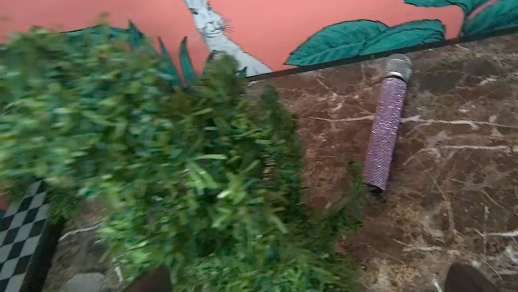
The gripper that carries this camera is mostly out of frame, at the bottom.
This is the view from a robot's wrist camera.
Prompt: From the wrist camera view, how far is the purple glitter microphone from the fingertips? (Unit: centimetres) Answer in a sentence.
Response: The gap from the gripper tips to the purple glitter microphone is around 43.1 centimetres.

